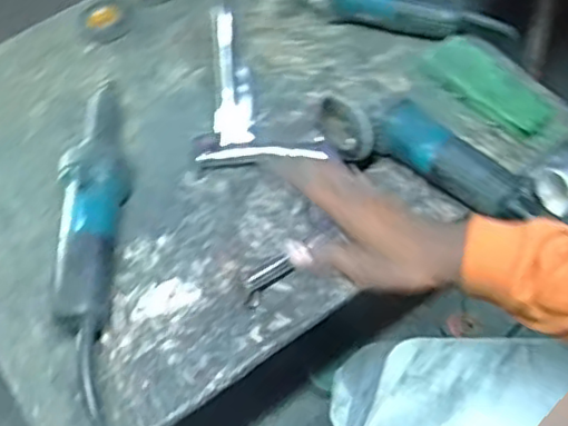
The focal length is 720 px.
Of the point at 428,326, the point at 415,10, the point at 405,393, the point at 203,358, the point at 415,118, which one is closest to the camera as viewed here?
the point at 405,393

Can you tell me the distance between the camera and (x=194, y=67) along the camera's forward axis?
1050 millimetres

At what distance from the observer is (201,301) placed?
33.18 inches

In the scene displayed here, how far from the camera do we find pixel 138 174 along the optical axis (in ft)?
3.087

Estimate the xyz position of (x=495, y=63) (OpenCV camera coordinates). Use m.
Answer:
(0.285, -0.202, 0.973)

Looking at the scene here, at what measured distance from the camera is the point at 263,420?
3.733 feet

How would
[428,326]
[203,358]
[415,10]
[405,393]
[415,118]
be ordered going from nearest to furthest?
[405,393]
[203,358]
[415,118]
[415,10]
[428,326]

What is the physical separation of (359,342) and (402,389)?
488mm

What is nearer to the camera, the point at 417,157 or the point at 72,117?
the point at 417,157

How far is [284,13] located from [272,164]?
295mm

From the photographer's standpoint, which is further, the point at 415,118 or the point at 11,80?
the point at 11,80

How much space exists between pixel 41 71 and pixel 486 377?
775 mm

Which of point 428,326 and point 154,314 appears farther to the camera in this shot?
point 428,326

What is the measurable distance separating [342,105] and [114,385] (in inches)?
16.89

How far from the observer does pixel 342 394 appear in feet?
2.981

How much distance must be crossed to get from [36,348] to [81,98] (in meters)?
0.392

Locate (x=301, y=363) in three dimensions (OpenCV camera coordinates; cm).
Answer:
(2.7, 23.8, 115.0)

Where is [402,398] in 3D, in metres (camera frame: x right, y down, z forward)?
(0.109, 0.171, 0.667)

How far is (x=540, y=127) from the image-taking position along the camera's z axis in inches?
35.98

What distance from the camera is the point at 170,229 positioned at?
2.943 feet

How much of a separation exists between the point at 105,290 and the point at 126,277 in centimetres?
5.8

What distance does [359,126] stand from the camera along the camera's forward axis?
0.900m

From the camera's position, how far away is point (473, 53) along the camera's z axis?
0.981 metres
